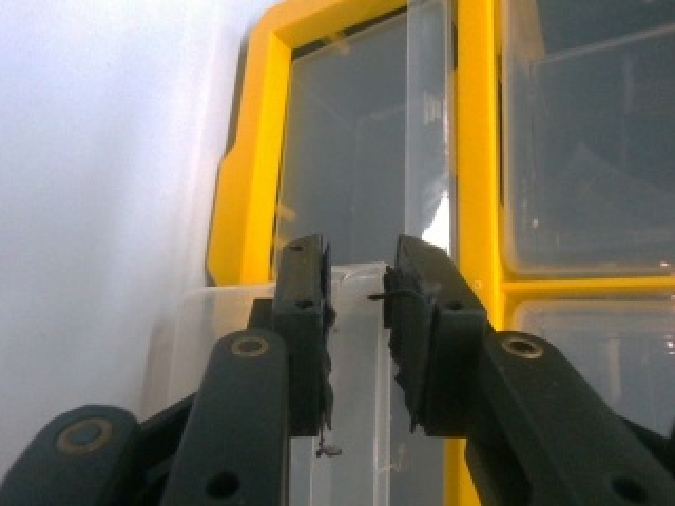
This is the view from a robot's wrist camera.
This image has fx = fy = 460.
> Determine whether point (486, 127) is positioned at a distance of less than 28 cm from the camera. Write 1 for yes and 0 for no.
1
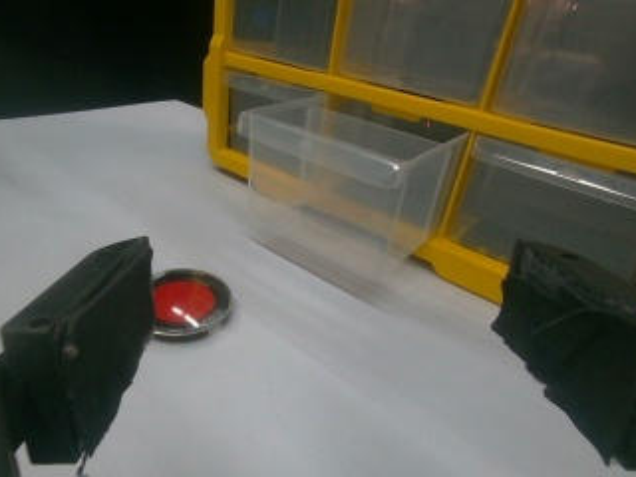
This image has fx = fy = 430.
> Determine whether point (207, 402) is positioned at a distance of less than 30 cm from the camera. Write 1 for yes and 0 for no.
1
